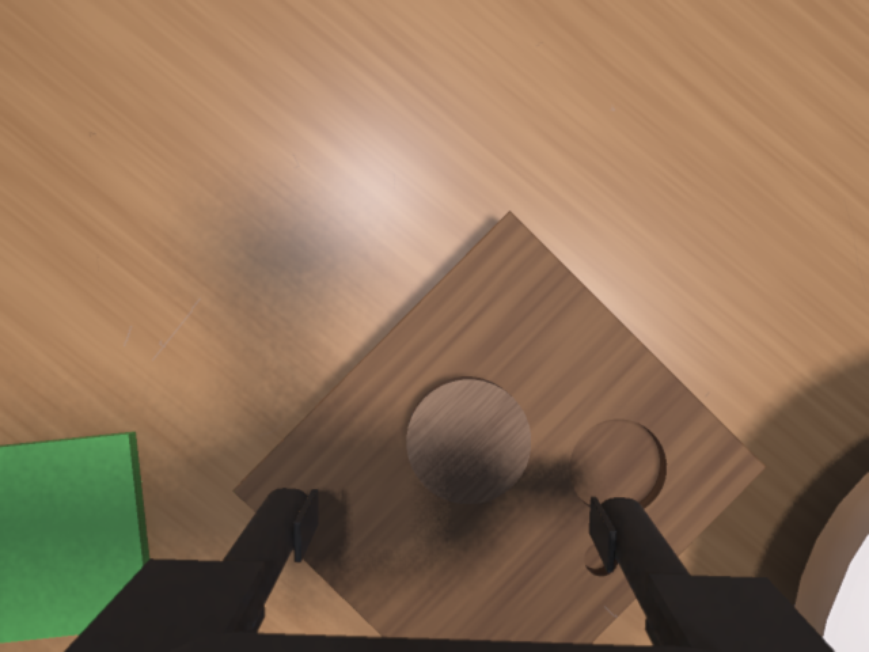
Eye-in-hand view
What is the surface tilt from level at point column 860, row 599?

9°

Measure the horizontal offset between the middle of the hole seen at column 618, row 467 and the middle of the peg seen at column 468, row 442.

4.7 cm

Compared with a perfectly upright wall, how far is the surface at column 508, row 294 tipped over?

90°

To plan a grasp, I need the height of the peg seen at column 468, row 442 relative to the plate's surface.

0.9 cm

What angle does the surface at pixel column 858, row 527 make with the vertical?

13°

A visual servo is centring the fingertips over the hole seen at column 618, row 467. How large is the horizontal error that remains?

5.2 cm

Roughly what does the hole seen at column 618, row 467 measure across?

3.0 cm

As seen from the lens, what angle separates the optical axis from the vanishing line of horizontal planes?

89°

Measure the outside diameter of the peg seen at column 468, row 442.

3.6 cm

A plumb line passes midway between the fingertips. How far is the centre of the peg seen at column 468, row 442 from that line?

1.3 cm

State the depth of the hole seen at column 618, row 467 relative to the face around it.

0.6 cm

